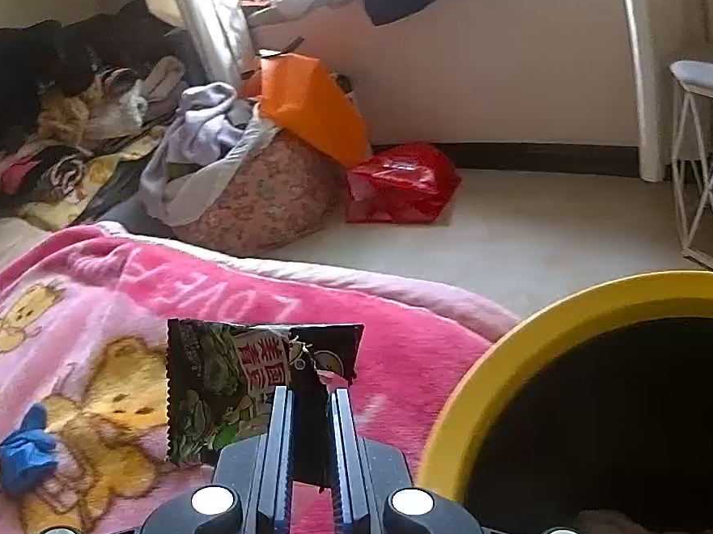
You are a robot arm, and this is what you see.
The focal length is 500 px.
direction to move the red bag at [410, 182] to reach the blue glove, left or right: left
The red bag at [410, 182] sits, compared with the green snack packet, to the right in the photo.
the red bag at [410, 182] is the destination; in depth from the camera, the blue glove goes farther
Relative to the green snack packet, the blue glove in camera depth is farther.
